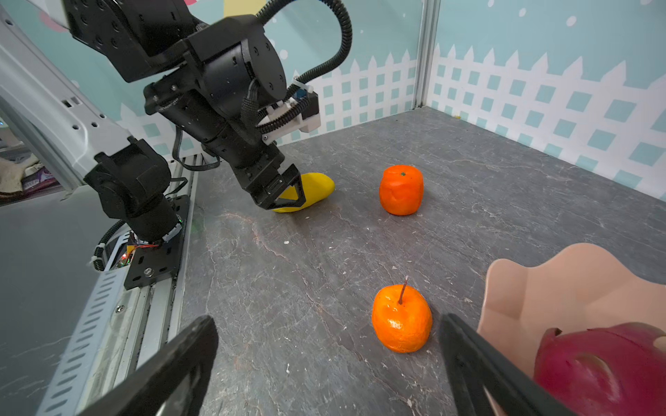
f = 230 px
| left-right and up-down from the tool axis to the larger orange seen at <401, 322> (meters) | right: 0.073; down: 0.114 |
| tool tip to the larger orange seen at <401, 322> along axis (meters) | 0.088 |
